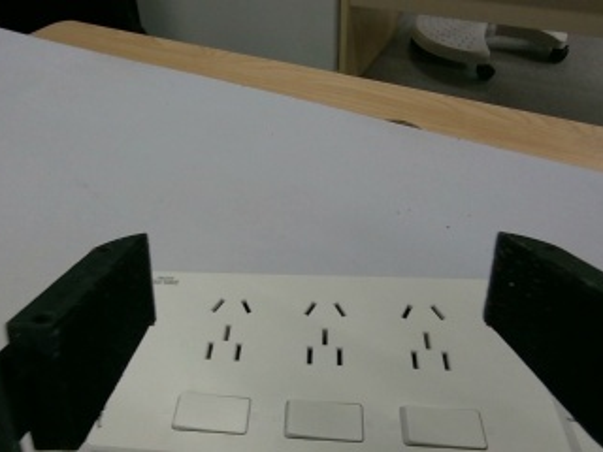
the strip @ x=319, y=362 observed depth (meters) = 0.17
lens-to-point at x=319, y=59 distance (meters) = 1.47
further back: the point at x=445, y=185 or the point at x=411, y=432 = point at x=445, y=185
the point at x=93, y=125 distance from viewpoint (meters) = 0.35
